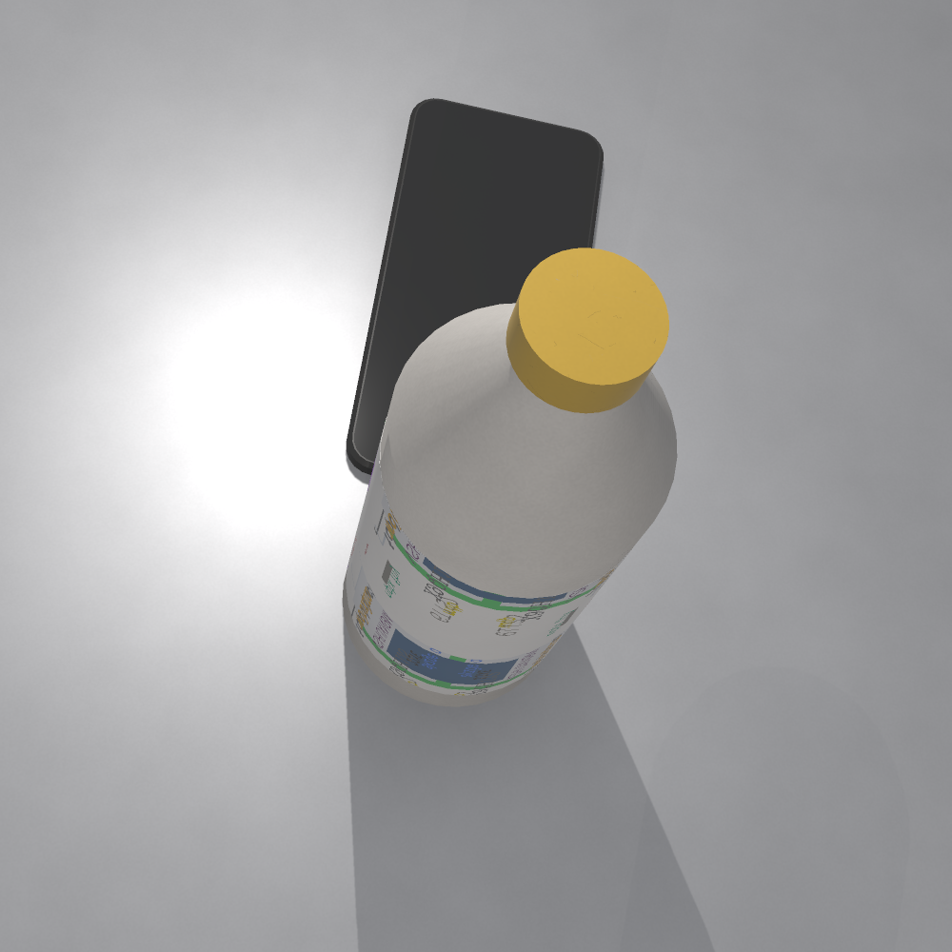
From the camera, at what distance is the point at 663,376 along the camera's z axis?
0.490 m

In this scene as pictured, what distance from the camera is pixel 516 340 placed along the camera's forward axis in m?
0.278

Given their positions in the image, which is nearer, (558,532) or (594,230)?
(558,532)

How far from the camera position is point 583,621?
451mm

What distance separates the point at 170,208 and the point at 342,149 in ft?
0.211

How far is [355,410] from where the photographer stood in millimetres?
457

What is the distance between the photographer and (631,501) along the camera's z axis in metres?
0.313

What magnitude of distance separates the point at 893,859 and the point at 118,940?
9.10 inches

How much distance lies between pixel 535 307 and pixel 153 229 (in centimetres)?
24.1

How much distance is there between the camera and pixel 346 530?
1.474 feet

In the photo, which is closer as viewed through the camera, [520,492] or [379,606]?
[520,492]

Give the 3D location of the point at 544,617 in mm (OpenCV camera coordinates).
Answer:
(17, 35, 351)

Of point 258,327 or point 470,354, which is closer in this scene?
point 470,354

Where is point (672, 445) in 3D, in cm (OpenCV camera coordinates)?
(4.5, -0.7, 32.8)

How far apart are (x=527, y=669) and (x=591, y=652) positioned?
0.039 m

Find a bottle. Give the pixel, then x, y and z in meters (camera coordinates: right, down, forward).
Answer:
(511, 480), at (0.008, 0.001, 0.301)

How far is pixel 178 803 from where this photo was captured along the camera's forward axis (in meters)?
0.410

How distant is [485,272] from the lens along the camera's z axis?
1.587 feet
